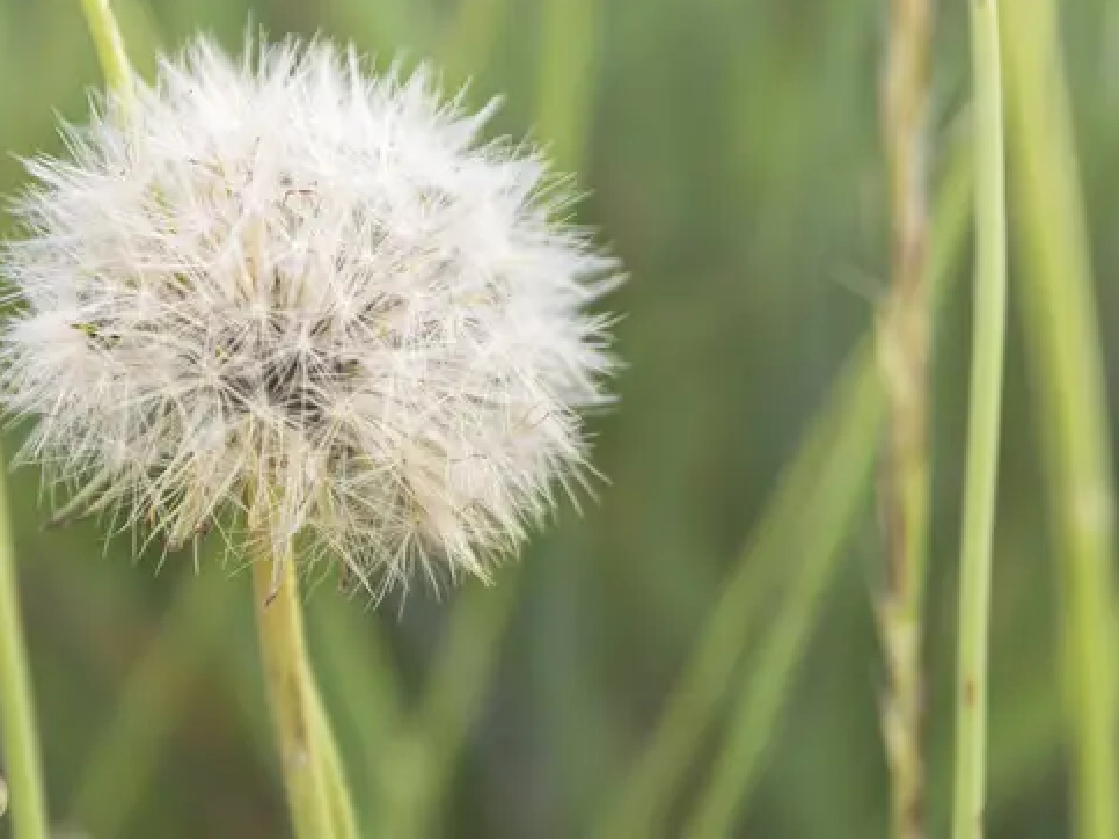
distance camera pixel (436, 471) Pixel (436, 471) sits about 19 cm away.
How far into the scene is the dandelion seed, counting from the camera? Close to 18 cm.
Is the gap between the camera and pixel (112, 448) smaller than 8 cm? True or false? false
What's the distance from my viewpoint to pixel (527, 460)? Pixel (527, 460) sits about 19 cm away.
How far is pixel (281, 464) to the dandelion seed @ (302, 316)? That's roughly 1 cm.
